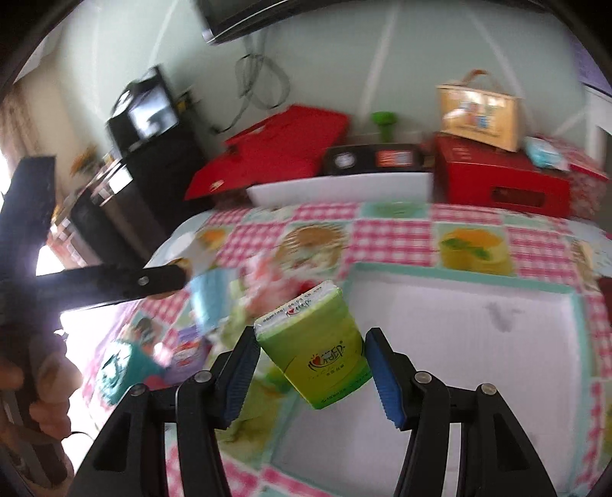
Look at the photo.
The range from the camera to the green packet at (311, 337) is 0.11 metres.
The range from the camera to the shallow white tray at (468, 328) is 0.19 metres.
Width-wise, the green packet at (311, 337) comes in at 0.04 metres.
